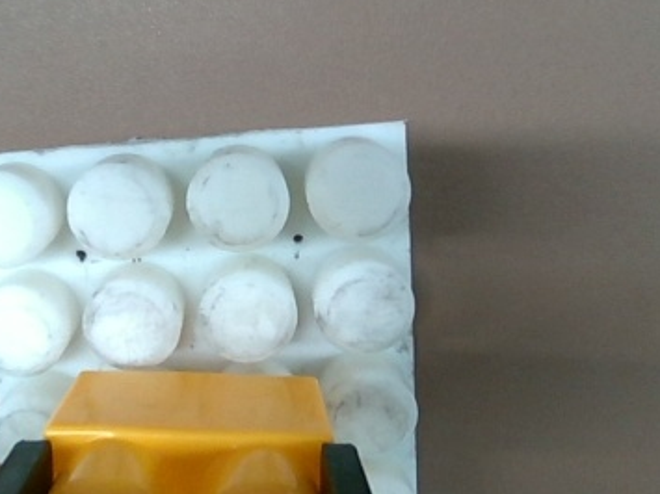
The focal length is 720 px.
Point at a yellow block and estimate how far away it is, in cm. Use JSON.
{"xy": [181, 467], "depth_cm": 15.1}
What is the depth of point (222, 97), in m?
0.21
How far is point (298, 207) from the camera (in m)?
0.21
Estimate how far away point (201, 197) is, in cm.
19.2
